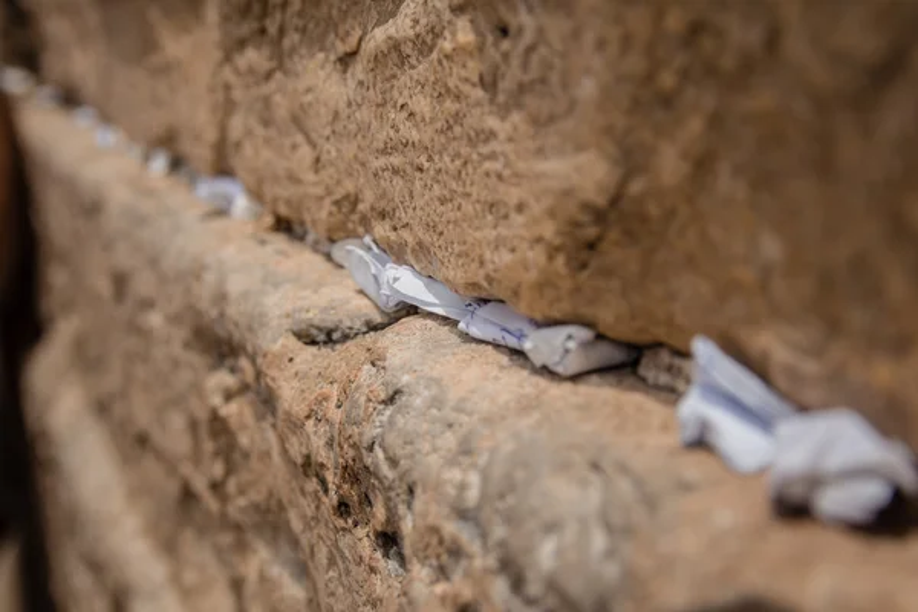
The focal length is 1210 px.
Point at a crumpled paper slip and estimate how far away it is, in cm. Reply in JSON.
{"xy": [730, 409], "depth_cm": 31.0}
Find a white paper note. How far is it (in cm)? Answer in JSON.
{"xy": [839, 465], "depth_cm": 27.8}
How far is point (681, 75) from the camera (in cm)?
30.3
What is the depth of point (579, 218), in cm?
33.8
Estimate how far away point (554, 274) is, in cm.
35.5
